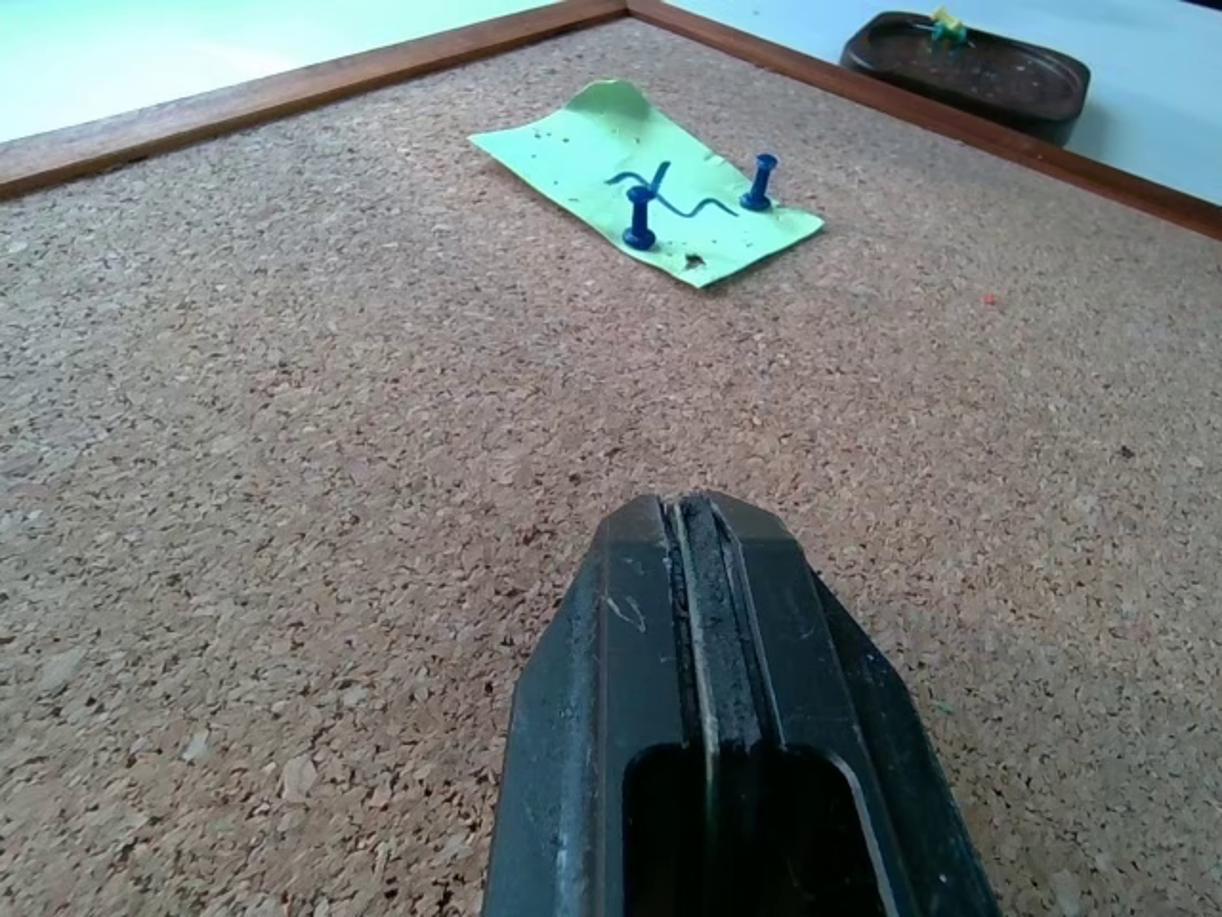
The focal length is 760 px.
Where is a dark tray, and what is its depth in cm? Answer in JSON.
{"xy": [1028, 86], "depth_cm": 26.0}
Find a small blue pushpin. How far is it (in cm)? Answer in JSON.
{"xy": [757, 199], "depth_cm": 19.1}
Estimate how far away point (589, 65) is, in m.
0.245
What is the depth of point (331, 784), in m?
0.086
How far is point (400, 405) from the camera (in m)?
0.129
